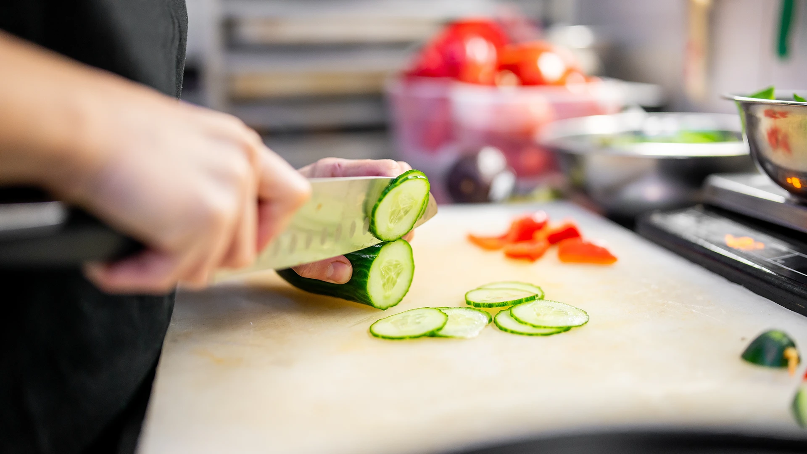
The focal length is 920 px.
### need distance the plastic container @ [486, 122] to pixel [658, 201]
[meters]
0.358 m.

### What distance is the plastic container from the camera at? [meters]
1.402 m.

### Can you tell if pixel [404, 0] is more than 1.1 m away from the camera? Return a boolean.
True

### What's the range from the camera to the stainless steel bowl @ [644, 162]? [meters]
1.101 m.

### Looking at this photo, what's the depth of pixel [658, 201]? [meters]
1.122 m.

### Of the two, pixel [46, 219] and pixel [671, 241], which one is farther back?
Pixel [671, 241].

